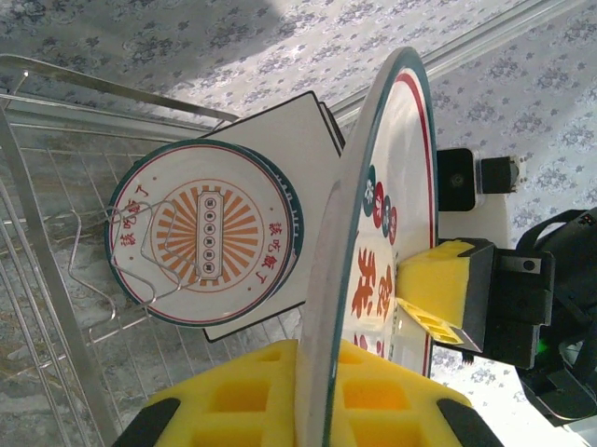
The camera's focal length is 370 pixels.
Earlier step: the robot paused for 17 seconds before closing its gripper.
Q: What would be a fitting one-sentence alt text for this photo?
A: Yellow gripper fingers hold a decorated plate on edge beside a wire rack and a plate with a sunburst design.
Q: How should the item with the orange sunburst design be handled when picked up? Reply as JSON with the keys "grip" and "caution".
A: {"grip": "hold it firmly by the rim", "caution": "avoid knocking it against the metal wires, as it may chip"}
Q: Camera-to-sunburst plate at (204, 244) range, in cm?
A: ~36.1 centimeters
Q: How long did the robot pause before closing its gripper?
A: 17 seconds
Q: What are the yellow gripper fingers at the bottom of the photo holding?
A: A decorated plate with a green rim
